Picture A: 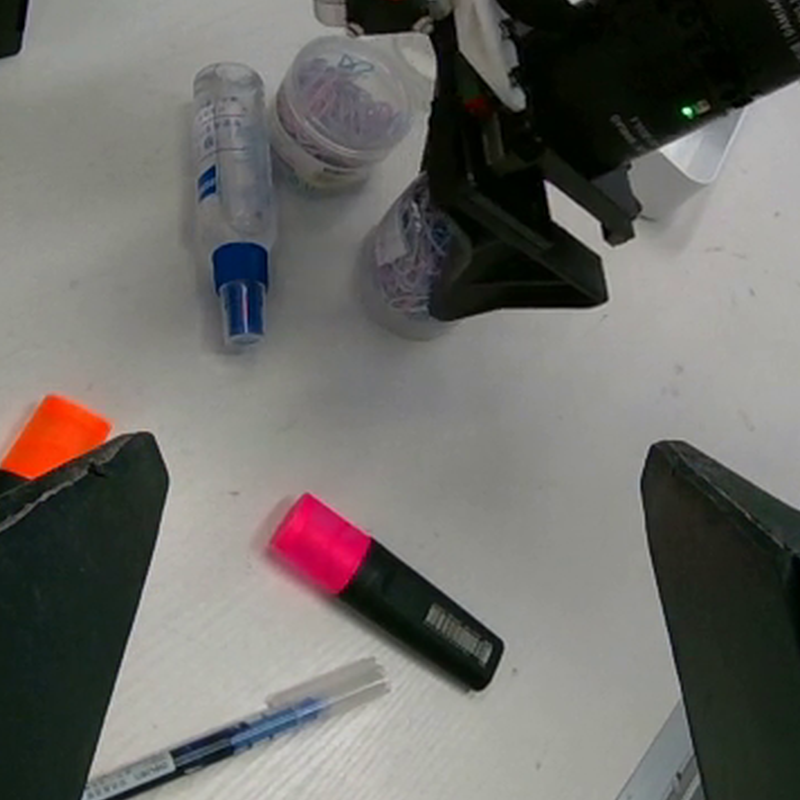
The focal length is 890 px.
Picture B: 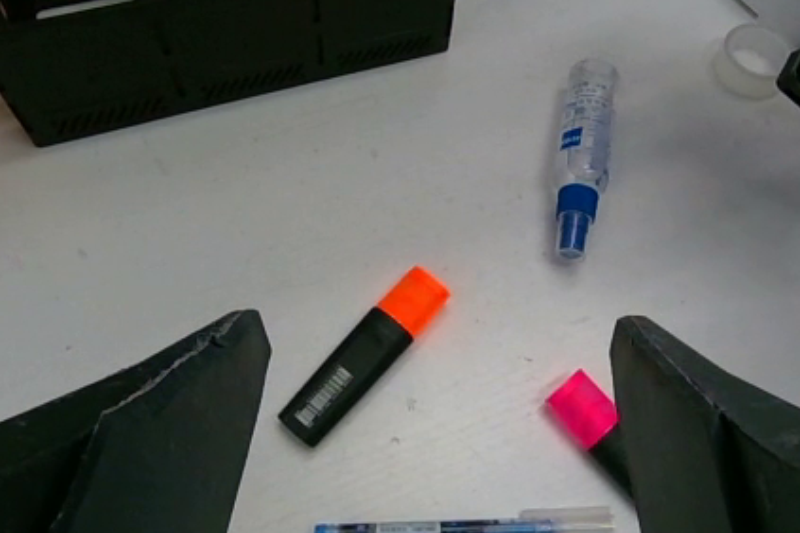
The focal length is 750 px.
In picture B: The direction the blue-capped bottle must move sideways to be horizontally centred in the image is left.
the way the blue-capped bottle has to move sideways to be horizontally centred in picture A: right.
